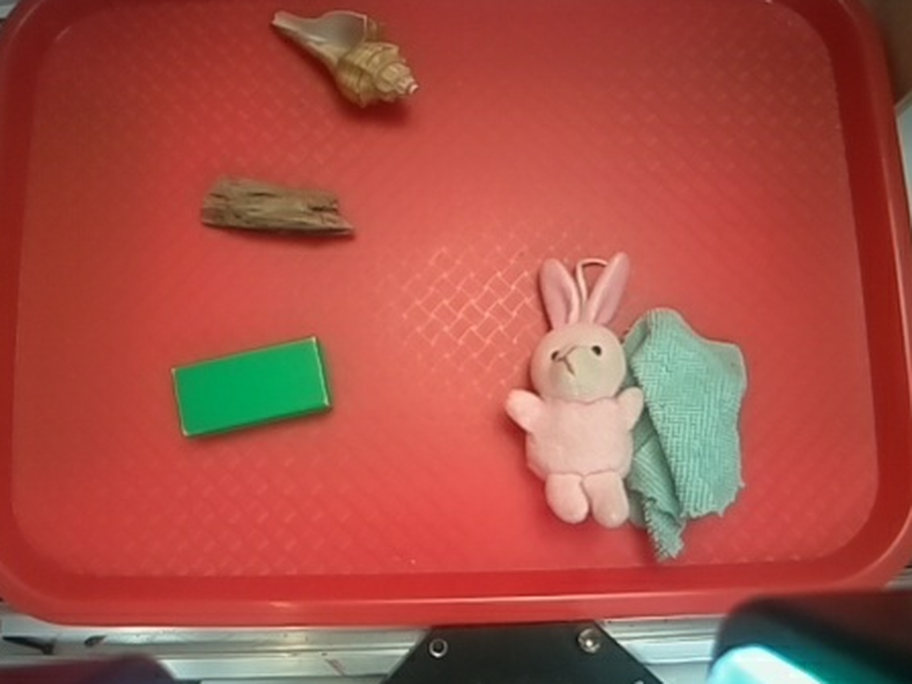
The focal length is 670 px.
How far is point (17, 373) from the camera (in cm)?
28.1
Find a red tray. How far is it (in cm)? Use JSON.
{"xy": [801, 174], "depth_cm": 29.5}
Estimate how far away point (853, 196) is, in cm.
29.4
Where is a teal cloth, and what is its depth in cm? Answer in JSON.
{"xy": [685, 428], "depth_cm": 25.1}
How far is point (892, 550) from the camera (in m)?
0.270
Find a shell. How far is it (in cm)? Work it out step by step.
Position in the image: (347, 55)
Edge pixels: (326, 70), (373, 22)
Size in pixels = √((373 - 326)² + (70 - 22)²) = 67 px
True size ≈ 2.8 cm
Distance from the camera = focal length · true size / size in pixels = 670 · 2.8 / 67 = 28.0 cm
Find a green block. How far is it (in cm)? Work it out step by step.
Position in the image: (251, 385)
Edge pixels: (178, 404), (324, 373)
Size in pixels = √((324 - 178)² + (404 - 373)²) = 149 px
True size ≈ 6.1 cm
Distance from the camera = focal length · true size / size in pixels = 670 · 6.1 / 149 = 27.4 cm
